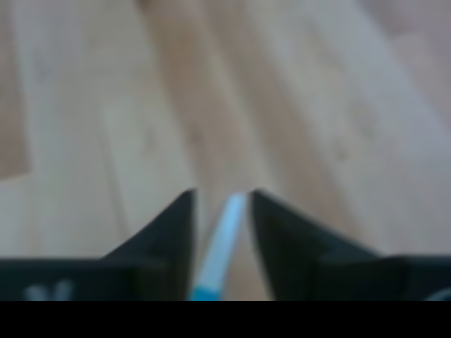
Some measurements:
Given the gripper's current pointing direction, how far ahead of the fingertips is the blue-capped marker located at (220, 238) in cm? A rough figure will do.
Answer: Close to 2 centimetres.
